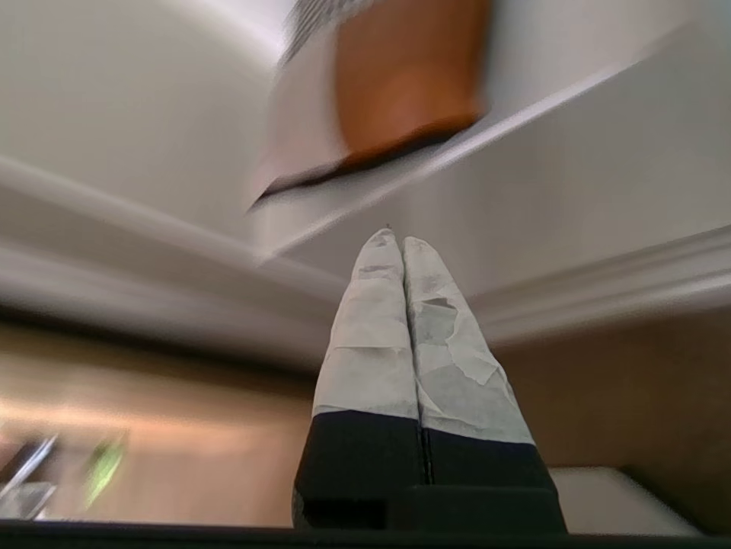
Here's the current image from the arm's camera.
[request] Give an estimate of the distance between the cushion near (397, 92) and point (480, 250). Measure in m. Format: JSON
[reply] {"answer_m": 0.623}
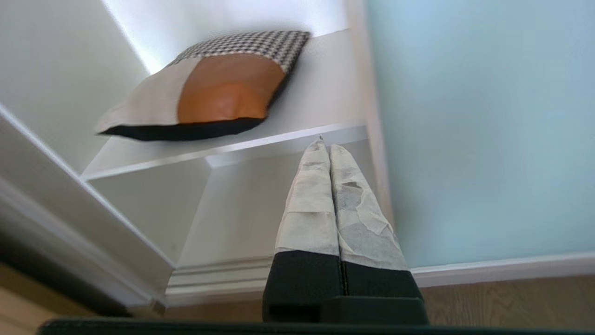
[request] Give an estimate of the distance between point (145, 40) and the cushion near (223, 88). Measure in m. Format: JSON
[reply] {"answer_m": 0.569}
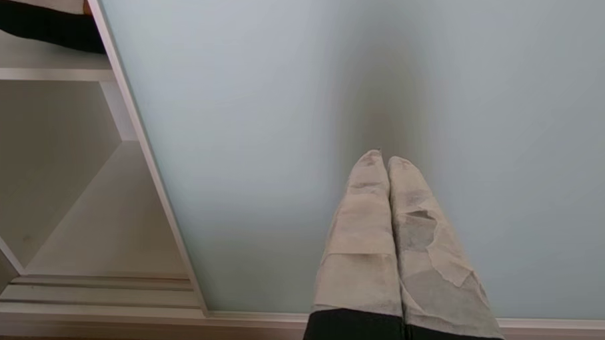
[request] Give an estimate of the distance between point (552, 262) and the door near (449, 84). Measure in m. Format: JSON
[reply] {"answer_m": 0.378}
